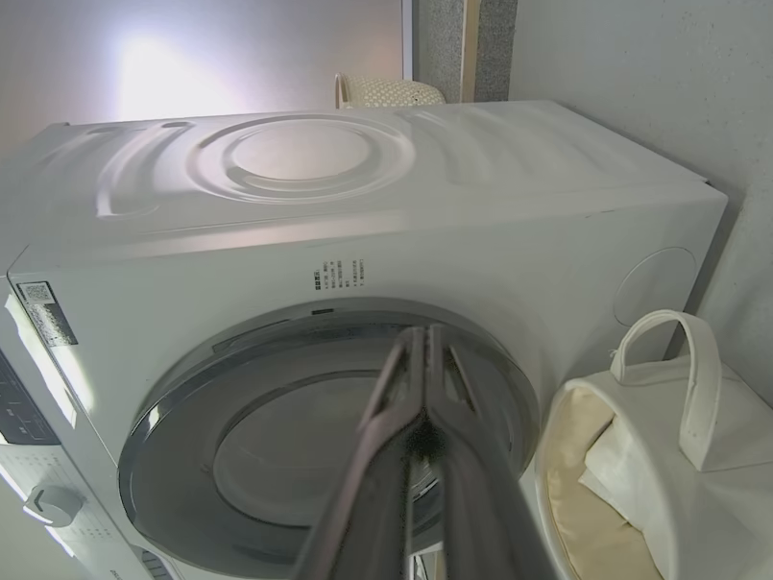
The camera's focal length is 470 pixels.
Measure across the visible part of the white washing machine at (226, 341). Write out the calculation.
Physical size: about 81.4 cm
Edges: (18, 494), (551, 103)
Size in pixels = sqrt((551 - 18)^2 + (494 - 103)^2) = 661 px
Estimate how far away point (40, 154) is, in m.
0.519
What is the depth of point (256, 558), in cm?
58.3
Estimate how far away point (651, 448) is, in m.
0.388
